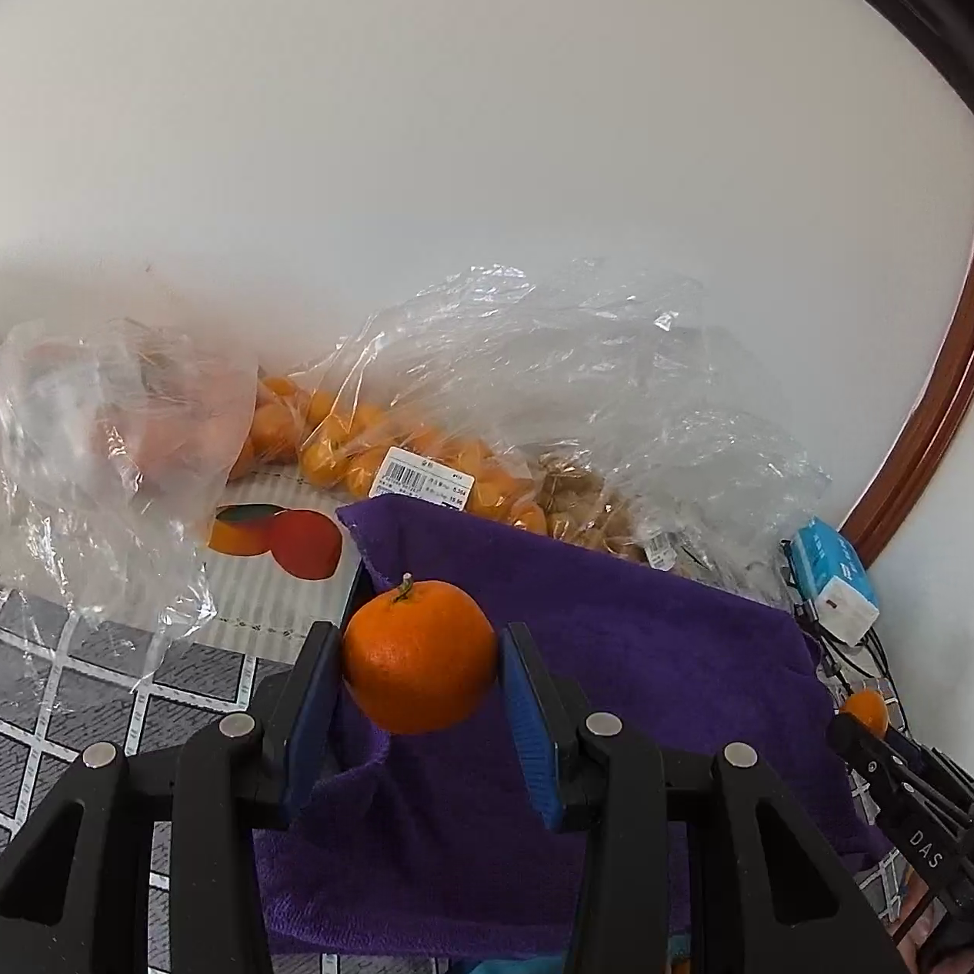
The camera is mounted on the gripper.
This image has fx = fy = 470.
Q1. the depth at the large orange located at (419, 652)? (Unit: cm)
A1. 10.3 cm

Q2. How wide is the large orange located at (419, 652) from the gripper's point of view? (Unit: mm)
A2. 38 mm

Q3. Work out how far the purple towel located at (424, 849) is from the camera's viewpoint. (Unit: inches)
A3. 5.8 in

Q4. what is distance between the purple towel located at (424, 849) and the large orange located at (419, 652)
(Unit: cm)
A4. 10.6 cm

